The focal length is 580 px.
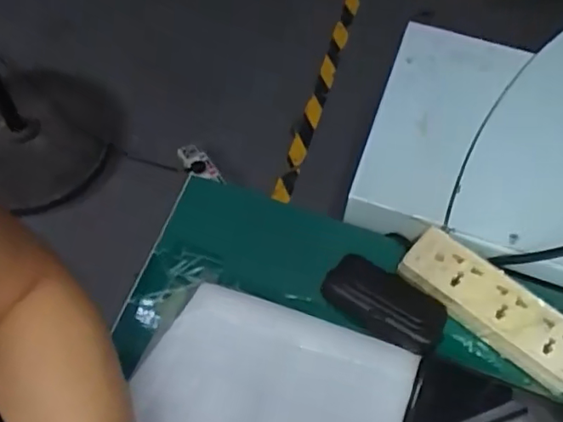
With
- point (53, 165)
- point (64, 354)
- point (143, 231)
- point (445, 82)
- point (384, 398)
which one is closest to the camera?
point (64, 354)

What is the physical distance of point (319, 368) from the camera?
48.5cm

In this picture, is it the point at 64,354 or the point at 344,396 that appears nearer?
the point at 64,354

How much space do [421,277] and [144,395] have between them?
25.3 centimetres

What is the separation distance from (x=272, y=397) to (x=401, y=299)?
0.445ft

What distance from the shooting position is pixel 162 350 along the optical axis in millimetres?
487

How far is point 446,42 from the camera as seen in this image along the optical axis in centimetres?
64.1

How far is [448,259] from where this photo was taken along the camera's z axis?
51.6cm

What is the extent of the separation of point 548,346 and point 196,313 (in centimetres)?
29.5

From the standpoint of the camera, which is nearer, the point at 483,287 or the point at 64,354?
the point at 64,354

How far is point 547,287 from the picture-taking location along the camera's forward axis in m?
0.54

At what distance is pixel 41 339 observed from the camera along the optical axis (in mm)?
355

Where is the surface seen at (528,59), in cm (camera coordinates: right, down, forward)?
(27.3, -16.8, 64.4)

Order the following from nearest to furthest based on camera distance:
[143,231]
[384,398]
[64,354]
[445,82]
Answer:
[64,354] → [384,398] → [445,82] → [143,231]

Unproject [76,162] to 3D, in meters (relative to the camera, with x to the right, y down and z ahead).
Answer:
(-0.558, -0.131, 1.585)

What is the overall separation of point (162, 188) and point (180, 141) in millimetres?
253

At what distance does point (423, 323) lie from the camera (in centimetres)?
48.0

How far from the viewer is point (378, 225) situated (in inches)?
22.12

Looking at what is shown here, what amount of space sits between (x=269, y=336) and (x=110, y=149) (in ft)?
3.38

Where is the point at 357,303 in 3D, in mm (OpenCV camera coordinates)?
(65, 79, 496)

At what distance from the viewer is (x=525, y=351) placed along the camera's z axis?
47.8 cm

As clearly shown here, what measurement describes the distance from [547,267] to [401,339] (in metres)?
0.15
